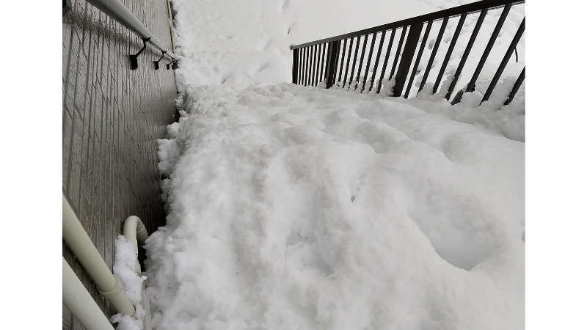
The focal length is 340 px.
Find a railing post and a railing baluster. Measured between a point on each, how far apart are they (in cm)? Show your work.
Railing post: pixel (406, 58), depth ≈ 220.1 cm
Railing baluster: pixel (466, 53), depth ≈ 177.4 cm
Gap in the image plane ≈ 19.8 cm
Depth gap = 220.1 − 177.4 = 42.7 cm
Distance = √(gap in the image plane² + depth gap²) = √(19.8² + 42.7²) = 47.1 cm
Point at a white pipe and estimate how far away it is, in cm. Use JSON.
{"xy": [94, 262], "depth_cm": 95.0}
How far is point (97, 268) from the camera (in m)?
0.97
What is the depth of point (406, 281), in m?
1.08
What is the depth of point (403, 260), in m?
1.11
